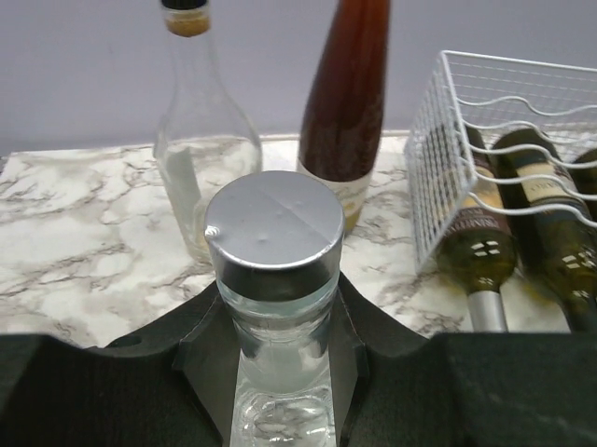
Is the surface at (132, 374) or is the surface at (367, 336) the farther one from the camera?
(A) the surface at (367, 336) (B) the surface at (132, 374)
(A)
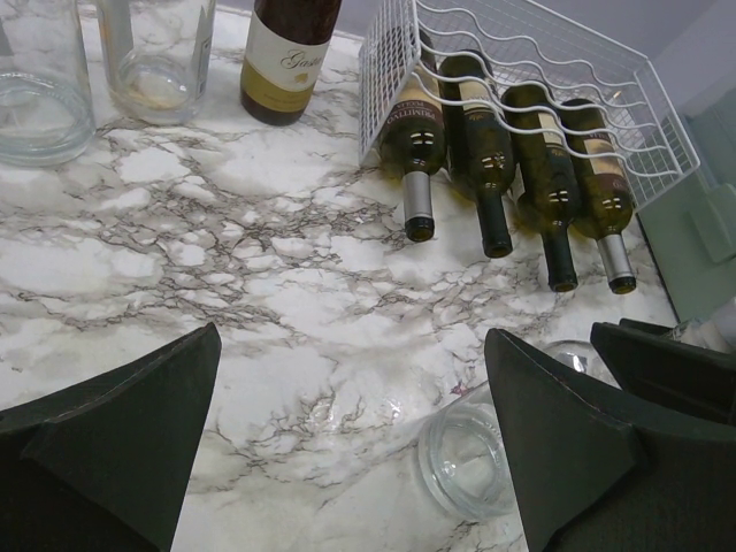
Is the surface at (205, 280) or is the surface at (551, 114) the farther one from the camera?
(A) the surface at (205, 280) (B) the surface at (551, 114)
(B)
